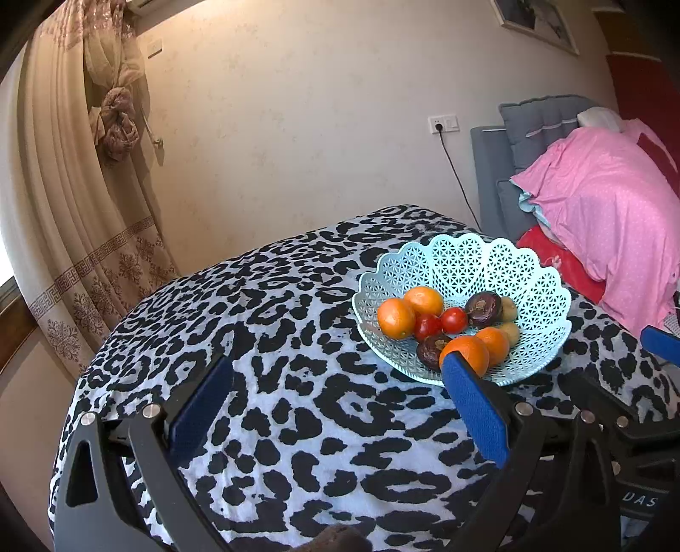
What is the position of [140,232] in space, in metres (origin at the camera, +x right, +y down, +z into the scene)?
(-0.954, -0.232, 0.992)

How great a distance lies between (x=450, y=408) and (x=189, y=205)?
1308 mm

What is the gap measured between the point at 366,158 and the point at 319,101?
356mm

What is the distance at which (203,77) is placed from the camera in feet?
2.69

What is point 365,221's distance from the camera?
21.92 inches

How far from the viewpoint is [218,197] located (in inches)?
43.50

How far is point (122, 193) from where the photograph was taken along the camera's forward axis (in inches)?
34.42

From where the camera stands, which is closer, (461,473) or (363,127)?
(461,473)

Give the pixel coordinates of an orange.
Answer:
(468, 353)

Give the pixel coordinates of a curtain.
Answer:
(84,212)

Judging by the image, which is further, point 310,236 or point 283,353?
point 310,236

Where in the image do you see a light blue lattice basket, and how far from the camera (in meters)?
(463, 259), 0.303 meters

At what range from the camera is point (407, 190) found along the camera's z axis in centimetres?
122.1

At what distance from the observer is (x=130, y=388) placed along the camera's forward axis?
26.2cm

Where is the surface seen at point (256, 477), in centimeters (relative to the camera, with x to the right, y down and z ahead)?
(-6.6, 16.2, 16.2)

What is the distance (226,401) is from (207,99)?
125.2 cm

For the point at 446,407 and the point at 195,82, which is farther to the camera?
the point at 195,82

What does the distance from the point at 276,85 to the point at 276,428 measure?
4.117ft

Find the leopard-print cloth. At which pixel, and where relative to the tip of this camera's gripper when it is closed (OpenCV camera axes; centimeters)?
(297,340), offset (-4.6, 3.5, 16.7)

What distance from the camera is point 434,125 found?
1.10m

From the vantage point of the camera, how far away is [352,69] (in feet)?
3.03
